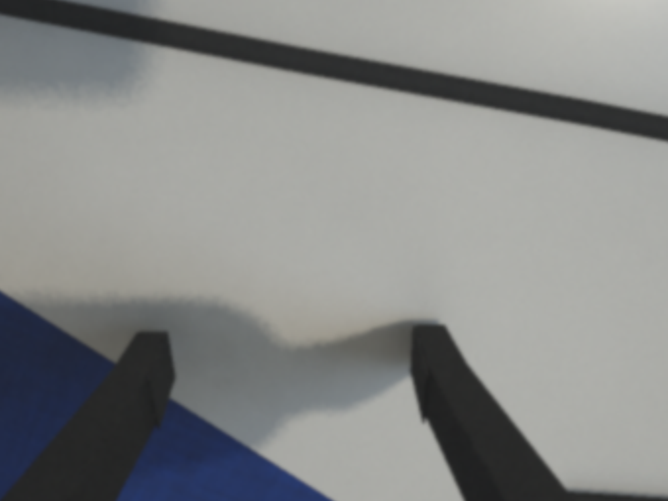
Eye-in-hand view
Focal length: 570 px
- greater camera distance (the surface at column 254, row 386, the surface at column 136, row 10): the surface at column 254, row 386
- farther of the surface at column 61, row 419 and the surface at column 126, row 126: the surface at column 61, row 419
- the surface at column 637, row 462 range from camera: 177 mm
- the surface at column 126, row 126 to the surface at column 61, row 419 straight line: 95 mm
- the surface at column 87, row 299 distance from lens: 149 mm
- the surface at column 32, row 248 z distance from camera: 142 mm
